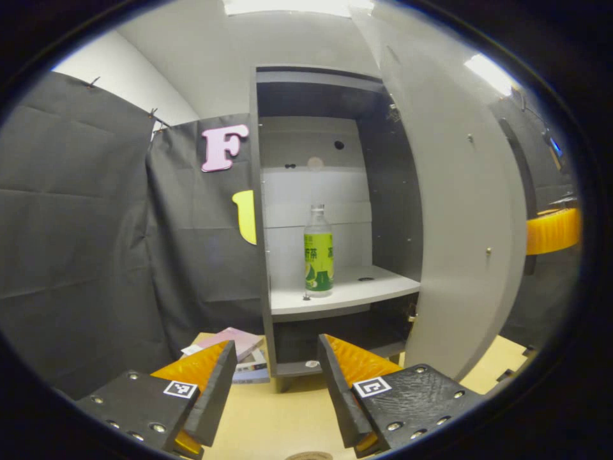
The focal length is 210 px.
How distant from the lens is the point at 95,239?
514 millimetres

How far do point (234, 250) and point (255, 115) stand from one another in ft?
2.435

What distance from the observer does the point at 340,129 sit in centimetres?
70.7

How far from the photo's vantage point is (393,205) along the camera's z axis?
575 millimetres

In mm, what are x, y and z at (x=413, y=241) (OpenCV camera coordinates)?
(284, 32, 487)

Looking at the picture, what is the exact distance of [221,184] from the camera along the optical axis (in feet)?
3.283

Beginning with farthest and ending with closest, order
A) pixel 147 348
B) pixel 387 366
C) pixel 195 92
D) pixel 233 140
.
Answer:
pixel 195 92
pixel 233 140
pixel 147 348
pixel 387 366

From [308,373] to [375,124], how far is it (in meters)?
0.848

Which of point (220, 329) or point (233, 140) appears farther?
point (233, 140)

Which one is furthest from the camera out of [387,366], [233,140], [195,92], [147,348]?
[195,92]

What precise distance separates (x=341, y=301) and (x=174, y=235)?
0.873 meters

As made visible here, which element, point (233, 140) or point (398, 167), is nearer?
point (398, 167)

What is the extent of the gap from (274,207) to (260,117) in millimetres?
405

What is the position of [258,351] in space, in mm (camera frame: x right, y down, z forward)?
(-142, 470, 571)

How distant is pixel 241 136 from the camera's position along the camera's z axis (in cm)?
104.4

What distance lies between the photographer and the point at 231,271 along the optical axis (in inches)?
36.08

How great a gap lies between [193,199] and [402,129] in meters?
0.995

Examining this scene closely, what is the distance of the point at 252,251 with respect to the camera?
948mm

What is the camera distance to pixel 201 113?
8.030 ft

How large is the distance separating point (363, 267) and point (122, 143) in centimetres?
134.8

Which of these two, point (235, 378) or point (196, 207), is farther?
point (196, 207)

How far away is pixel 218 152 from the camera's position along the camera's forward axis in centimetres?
102.1

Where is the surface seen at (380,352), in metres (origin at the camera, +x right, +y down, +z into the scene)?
(0.226, 0.377, 0.445)
